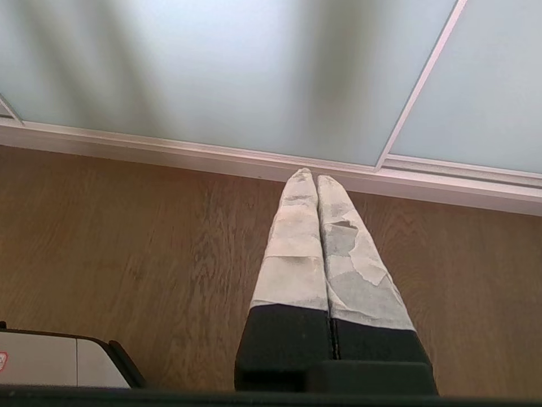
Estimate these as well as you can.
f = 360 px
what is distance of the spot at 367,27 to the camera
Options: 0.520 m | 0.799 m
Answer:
0.520 m
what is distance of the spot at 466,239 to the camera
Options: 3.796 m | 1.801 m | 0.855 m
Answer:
0.855 m
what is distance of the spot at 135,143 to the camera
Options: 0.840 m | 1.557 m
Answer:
0.840 m
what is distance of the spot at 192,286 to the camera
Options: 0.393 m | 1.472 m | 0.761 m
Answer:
0.761 m
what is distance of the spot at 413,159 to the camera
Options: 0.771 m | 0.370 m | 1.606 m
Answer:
0.771 m
